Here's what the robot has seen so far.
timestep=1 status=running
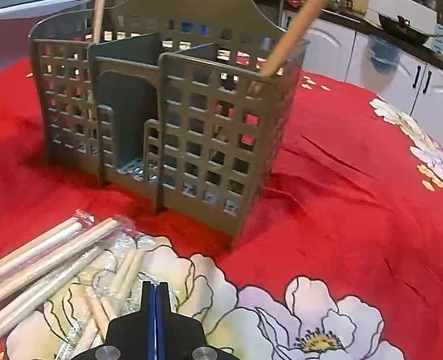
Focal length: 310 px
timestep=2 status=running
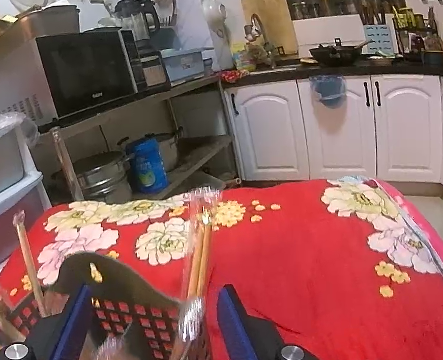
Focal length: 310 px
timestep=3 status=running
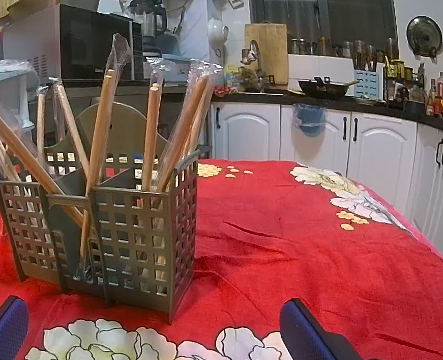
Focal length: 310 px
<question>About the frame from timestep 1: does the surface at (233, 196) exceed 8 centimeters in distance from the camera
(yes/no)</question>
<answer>Yes.</answer>
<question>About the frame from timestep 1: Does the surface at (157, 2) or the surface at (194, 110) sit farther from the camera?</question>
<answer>surface at (157, 2)</answer>
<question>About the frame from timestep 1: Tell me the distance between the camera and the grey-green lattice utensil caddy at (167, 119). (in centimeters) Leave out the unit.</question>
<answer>17.3</answer>
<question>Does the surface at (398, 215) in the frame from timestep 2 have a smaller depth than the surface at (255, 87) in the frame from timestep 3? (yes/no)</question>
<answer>Yes.</answer>
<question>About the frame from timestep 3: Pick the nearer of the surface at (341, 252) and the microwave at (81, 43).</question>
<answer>surface at (341, 252)</answer>
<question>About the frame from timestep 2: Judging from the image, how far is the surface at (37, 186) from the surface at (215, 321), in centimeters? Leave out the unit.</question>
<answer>66.6</answer>
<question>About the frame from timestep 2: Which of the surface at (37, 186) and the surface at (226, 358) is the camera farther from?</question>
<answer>surface at (37, 186)</answer>
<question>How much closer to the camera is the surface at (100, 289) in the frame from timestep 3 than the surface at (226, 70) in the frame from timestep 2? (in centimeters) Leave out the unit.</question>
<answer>188.4</answer>
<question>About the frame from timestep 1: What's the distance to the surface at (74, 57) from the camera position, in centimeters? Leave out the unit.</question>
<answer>17.2</answer>
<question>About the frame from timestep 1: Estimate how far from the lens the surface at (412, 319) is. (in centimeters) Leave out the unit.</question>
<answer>16.2</answer>
